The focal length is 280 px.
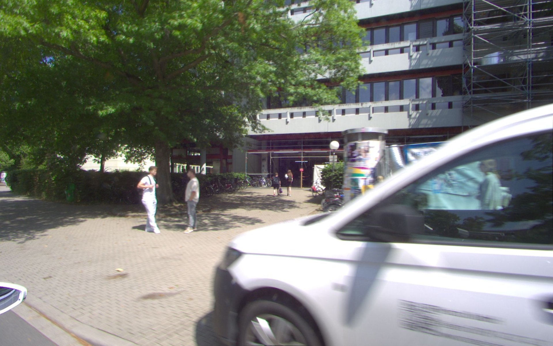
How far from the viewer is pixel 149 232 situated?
756cm

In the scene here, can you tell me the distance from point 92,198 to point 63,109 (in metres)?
9.60

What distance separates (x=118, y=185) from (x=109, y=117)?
889 cm

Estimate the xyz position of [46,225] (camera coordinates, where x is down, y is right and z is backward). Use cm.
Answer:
(137, -704, -865)

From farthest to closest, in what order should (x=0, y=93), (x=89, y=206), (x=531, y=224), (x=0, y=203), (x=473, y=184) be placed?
(x=0, y=203)
(x=89, y=206)
(x=0, y=93)
(x=531, y=224)
(x=473, y=184)

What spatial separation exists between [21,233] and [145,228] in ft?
10.2

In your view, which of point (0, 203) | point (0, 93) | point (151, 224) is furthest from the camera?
point (0, 203)

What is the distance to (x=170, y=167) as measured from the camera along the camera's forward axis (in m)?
12.0

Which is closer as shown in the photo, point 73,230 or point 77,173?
point 73,230

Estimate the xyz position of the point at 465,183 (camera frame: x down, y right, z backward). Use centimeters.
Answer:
(2, 91, -136)

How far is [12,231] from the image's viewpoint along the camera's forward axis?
784 cm

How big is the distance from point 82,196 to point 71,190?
232 centimetres

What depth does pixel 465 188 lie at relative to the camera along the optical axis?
1.37 metres

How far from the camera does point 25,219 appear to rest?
9.51m

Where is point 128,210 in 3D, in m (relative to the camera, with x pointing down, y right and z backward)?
(1.21, -5.74, -10.90)

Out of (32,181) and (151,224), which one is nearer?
(151,224)

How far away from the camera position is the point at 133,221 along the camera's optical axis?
30.1 feet

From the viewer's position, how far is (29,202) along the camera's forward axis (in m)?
15.6

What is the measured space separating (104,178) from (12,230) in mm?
7972

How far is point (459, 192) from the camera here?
54.7 inches

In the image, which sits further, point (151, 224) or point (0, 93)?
point (0, 93)

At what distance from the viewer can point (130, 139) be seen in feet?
36.8

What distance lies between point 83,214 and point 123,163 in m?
52.4
